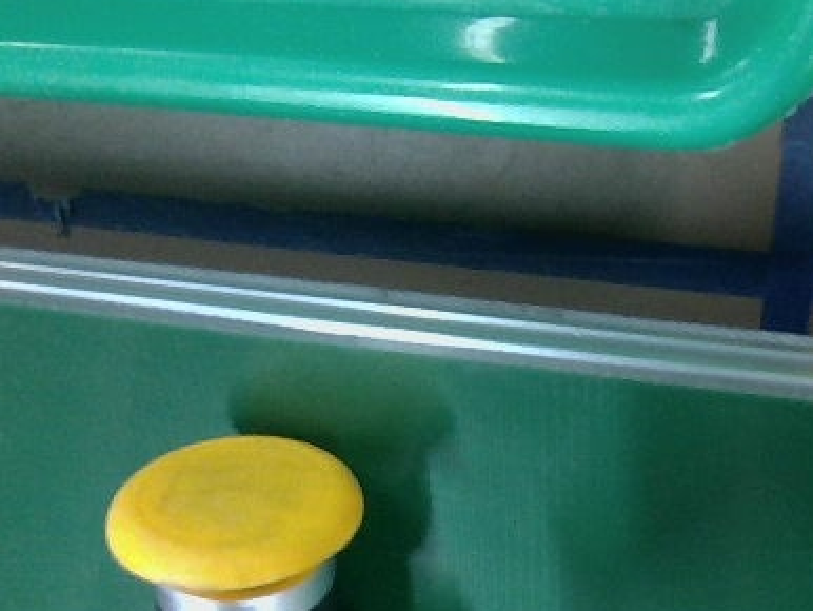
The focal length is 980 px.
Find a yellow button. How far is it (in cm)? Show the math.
Pixel: (228, 517)
Edge pixels: (108, 517), (361, 517)
Span in the image = 361 - 108 = 253 px
Actual span ≈ 4.0 cm
Distance from the camera = focal length · actual span / span in the image = 980 · 4.0 / 253 = 15.5 cm
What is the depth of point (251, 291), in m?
0.177
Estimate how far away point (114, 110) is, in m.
0.233
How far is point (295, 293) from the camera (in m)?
0.175
